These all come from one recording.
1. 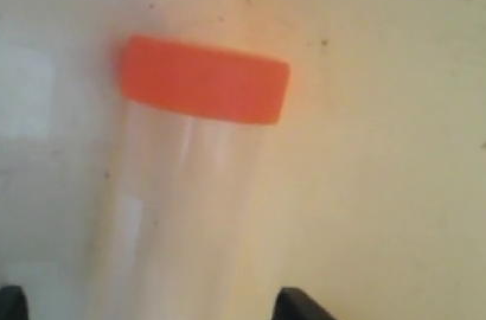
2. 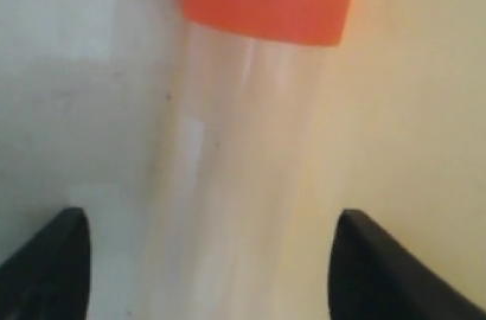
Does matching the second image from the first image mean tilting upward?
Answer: no
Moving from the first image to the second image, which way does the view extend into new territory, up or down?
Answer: down
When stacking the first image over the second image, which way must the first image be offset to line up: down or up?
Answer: up
